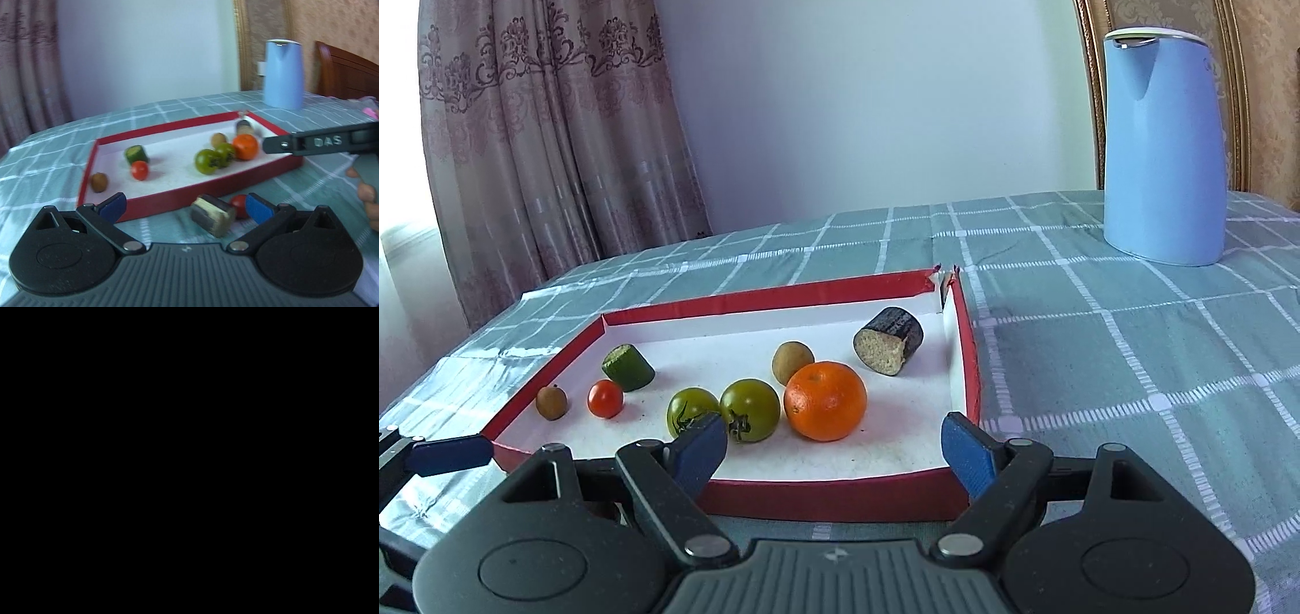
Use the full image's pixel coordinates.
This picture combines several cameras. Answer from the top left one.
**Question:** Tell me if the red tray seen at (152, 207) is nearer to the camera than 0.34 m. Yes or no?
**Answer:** Yes.

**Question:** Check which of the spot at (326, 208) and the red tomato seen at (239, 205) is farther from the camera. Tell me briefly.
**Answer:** The red tomato seen at (239, 205) is the more distant one.

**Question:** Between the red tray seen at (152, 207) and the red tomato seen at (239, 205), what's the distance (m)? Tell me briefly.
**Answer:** That's roughly 0.090 m.

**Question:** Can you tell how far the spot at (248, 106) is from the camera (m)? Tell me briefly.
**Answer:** 0.536 m from the camera.

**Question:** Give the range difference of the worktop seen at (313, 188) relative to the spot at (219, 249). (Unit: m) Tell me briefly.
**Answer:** Roughly 0.139 m.

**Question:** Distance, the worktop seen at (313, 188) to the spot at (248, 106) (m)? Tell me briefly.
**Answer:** Around 0.389 m, point to point.

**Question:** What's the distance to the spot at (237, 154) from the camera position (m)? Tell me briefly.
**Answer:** That's 0.271 m.

